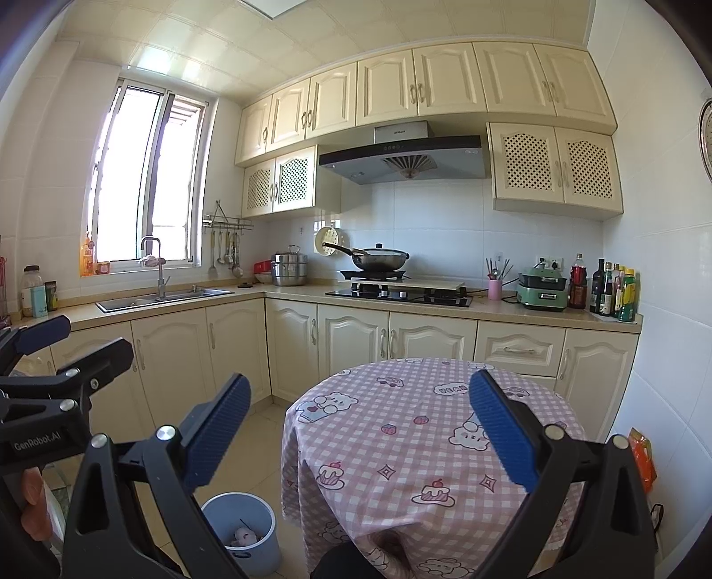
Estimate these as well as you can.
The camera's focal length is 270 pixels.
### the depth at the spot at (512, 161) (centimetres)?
It's about 113.5 centimetres away.

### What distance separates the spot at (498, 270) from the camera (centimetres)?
146.3 centimetres.

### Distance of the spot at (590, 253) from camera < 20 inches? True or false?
false

